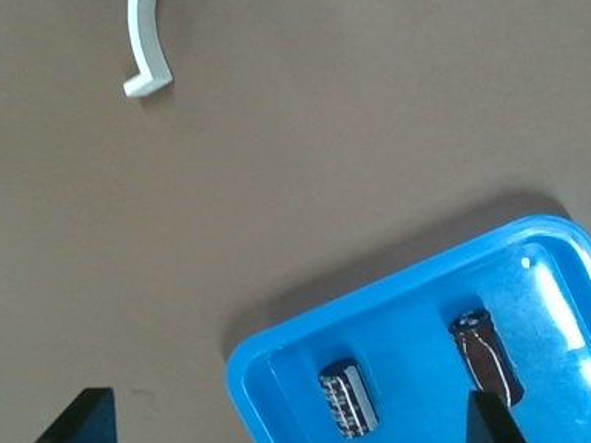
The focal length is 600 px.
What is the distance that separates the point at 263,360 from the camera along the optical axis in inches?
17.02

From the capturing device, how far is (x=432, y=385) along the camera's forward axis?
1.402ft

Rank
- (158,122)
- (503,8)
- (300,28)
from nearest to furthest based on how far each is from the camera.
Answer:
1. (503,8)
2. (300,28)
3. (158,122)

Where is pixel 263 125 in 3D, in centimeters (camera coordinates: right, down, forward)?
(-2.2, -6.6, 41.1)

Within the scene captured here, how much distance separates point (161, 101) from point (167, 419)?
0.245 meters

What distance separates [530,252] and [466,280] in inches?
1.81

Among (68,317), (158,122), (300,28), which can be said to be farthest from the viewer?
(68,317)

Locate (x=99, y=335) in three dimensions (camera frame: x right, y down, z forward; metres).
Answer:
(-0.150, 0.088, 0.472)

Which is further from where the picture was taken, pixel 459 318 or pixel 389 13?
pixel 459 318

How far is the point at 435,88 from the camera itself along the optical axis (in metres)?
0.383

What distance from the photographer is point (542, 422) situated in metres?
0.418

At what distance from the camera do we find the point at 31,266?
470 millimetres

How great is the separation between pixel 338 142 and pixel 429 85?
0.071m

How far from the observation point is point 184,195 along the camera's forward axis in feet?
1.422

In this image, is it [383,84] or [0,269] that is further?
[0,269]

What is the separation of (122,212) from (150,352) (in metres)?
0.110

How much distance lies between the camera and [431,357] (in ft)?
1.387

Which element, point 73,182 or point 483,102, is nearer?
point 483,102

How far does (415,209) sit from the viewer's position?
0.404m

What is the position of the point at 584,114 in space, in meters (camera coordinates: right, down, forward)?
(0.185, -0.068, 0.369)

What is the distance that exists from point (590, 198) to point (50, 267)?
1.288 feet

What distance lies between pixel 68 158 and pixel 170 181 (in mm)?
79

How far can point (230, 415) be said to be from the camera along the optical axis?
46.7 cm
